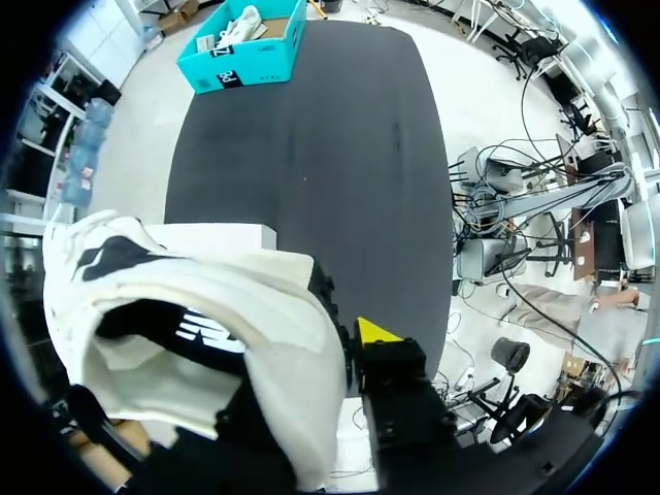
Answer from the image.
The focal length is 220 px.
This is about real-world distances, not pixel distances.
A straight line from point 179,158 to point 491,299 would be 191.8 centimetres long.
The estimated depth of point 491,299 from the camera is 129.3 centimetres.
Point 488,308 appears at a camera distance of 128.8 centimetres.
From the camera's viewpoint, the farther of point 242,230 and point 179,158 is point 179,158.
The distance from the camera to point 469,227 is 110.7 centimetres.
